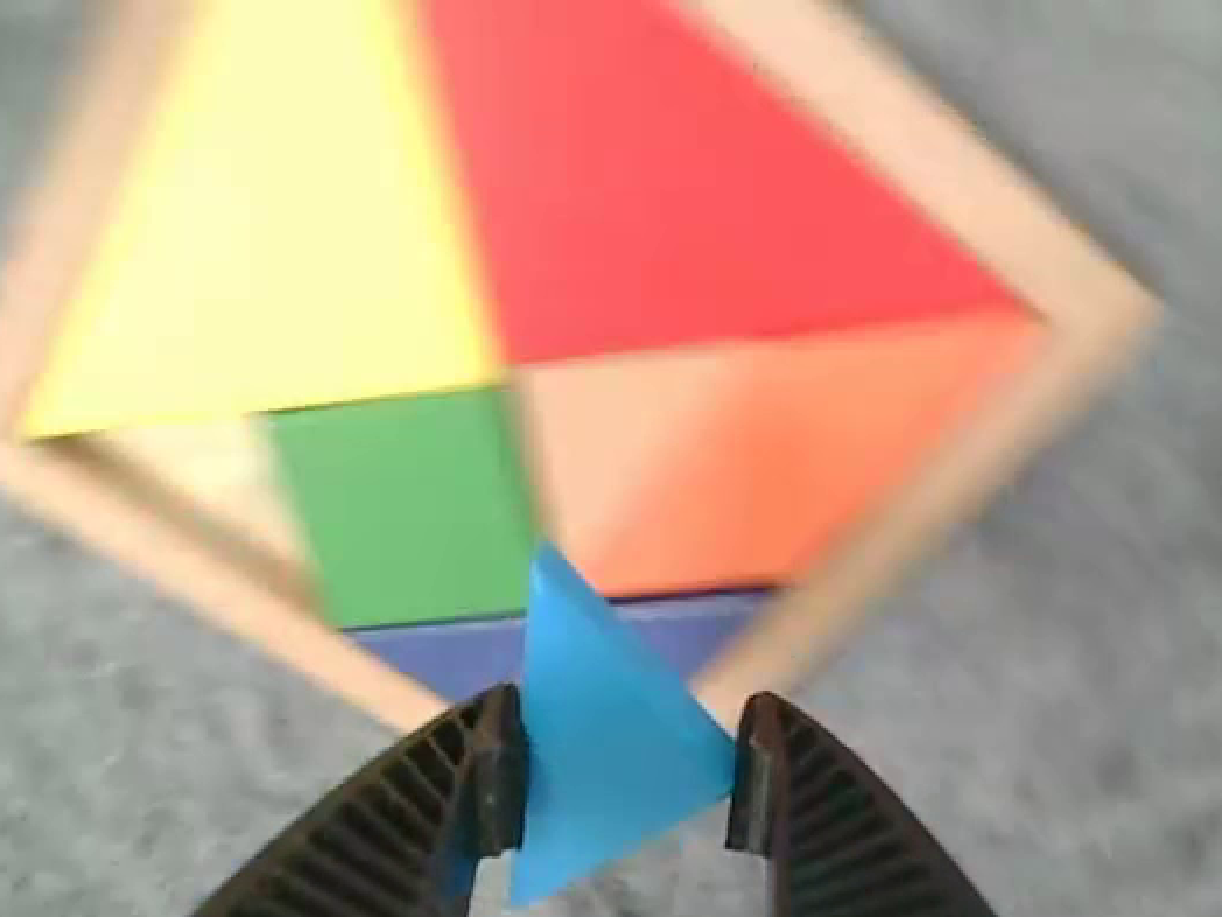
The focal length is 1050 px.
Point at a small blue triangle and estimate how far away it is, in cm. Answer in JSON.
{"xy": [633, 757], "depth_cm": 12.7}
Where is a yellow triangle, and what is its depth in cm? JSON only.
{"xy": [281, 267], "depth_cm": 14.0}
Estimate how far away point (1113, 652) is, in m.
0.17
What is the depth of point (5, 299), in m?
0.15
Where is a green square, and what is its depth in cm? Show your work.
Location: (409, 495)
Edge pixels: (302, 524), (527, 496)
Size in the image = sqrt((527 - 302)**2 + (524 - 496)**2) = 227 px
Physical size ~ 3.4 cm
Depth = focal length * physical size / size in the image = 1050 * 3.4 / 227 = 15.7 cm
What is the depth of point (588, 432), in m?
0.15
